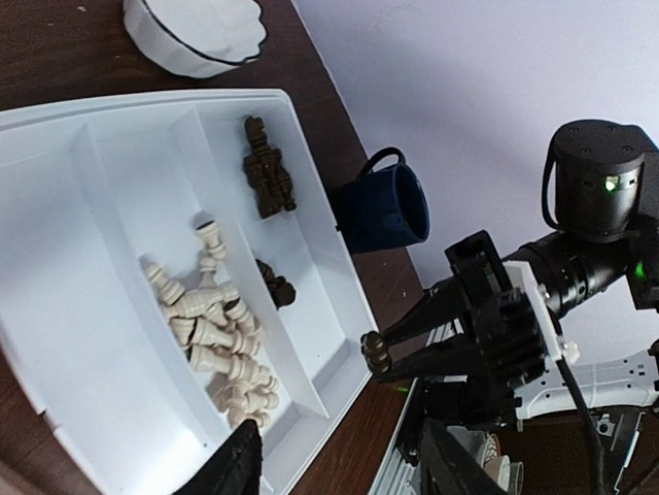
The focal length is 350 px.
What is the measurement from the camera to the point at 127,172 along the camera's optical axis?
0.629ft

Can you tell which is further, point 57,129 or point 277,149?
point 277,149

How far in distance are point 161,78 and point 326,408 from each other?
0.304 metres

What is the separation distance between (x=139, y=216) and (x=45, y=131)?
83mm

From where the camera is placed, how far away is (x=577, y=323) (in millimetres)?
547

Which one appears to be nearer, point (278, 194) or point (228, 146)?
point (228, 146)

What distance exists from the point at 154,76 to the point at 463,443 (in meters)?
0.763

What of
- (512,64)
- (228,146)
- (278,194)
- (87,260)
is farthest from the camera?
(512,64)

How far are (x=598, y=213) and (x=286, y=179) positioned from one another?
0.248 m

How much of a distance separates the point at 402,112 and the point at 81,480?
0.548m

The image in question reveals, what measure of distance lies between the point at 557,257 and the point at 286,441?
0.243 meters

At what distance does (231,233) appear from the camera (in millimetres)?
233

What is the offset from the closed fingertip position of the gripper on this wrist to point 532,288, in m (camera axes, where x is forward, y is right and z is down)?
(0.033, 0.078, -0.040)

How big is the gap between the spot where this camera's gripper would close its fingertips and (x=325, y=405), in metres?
0.206

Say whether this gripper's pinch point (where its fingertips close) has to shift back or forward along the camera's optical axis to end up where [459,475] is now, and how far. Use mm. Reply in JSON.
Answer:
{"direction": "back", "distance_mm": 31}

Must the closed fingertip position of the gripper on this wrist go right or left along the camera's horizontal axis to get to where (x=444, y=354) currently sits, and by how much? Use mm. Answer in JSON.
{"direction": "right", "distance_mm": 63}

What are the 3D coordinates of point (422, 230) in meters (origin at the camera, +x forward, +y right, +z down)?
(0.387, 0.096, -0.031)

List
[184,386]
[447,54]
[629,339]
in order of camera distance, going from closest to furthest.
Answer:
[184,386] < [447,54] < [629,339]

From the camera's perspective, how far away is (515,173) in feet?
1.516

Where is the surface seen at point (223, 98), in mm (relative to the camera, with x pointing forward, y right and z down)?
(227, -84, -116)

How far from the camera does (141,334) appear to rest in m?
0.184

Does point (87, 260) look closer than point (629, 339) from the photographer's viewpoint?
Yes

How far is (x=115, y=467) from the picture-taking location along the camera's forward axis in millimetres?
145

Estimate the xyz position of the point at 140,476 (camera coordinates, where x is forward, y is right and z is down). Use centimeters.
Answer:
(15.6, -11.8, 13.1)

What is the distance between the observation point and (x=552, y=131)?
409mm

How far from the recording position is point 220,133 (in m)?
0.264

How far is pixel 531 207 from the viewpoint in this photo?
18.75 inches
